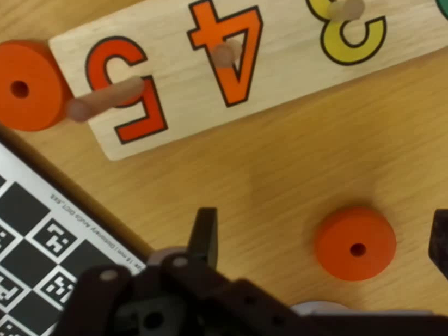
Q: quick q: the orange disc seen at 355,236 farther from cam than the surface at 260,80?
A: yes
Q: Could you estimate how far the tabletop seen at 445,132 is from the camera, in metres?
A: 0.170m
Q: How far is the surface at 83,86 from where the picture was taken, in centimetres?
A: 16.2cm
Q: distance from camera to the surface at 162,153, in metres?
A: 0.182m
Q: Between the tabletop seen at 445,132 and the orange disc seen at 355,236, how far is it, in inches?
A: 2.4in
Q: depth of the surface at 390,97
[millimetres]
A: 166mm
